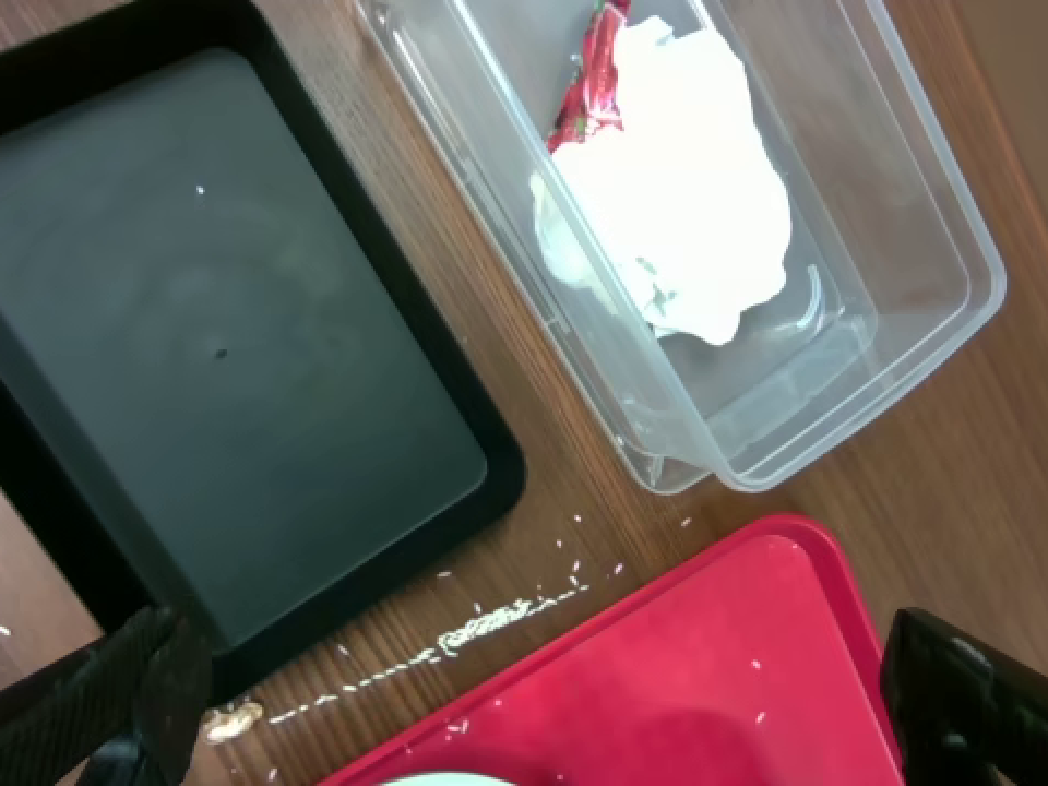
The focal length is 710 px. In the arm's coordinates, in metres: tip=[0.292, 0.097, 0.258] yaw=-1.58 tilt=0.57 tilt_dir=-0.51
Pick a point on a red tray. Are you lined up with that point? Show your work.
Red tray: at (706, 686)
Where the gripper would land: (379, 481)
Error right in the picture ≈ 0.185 m
Error up in the picture ≈ -0.119 m
Picture right, in the arm's axes = (cos(yaw), sin(yaw)) = (cos(-1.58), sin(-1.58)) = (-0.009, -1.000)
Picture up, in the arm's axes = (-sin(yaw), cos(yaw)) = (1.000, -0.009)
Move = error right * picture right + error up * picture up = 0.185 * (-0.009, -1.000) + (-0.119) * (1.000, -0.009) = (-0.121, -0.184) m
New position = tip + move = (0.292, 0.097) + (-0.121, -0.184) = (0.171, -0.087) m
Distance to move = sqrt((-0.121)^2 + (-0.184)^2) = 0.220 m
Lined up (within 0.02 m)? 0.220 >= 0.02, so no
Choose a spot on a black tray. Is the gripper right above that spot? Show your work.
Black tray: at (129, 271)
Where the gripper would land: (379, 481)
Error right in the picture ≈ -0.114 m
Error up in the picture ≈ 0.096 m
Picture right, in the arm's axes = (cos(yaw), sin(yaw)) = (cos(-1.58), sin(-1.58)) = (-0.009, -1.000)
Picture up, in the arm's axes = (-sin(yaw), cos(yaw)) = (1.000, -0.009)
Move = error right * picture right + error up * picture up = -0.114 * (-0.009, -1.000) + 0.096 * (1.000, -0.009) = (0.097, 0.113) m
New position = tip + move = (0.292, 0.097) + (0.097, 0.113) = (0.389, 0.210) m
Distance to move = sqrt(0.097^2 + 0.113^2) = 0.149 m
Lined up (within 0.02 m)? 0.149 >= 0.02, so no
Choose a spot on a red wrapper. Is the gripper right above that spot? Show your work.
Red wrapper: at (590, 112)
Where the gripper would land: (379, 481)
Error right in the picture ≈ 0.098 m
Error up in the picture ≈ 0.189 m
Picture right, in the arm's axes = (cos(yaw), sin(yaw)) = (cos(-1.58), sin(-1.58)) = (-0.009, -1.000)
Picture up, in the arm's axes = (-sin(yaw), cos(yaw)) = (1.000, -0.009)
Move = error right * picture right + error up * picture up = 0.098 * (-0.009, -1.000) + 0.189 * (1.000, -0.009) = (0.188, -0.100) m
New position = tip + move = (0.292, 0.097) + (0.188, -0.100) = (0.480, -0.003) m
Distance to move = sqrt(0.188^2 + (-0.100)^2) = 0.213 m
Lined up (within 0.02 m)? 0.213 >= 0.02, so no
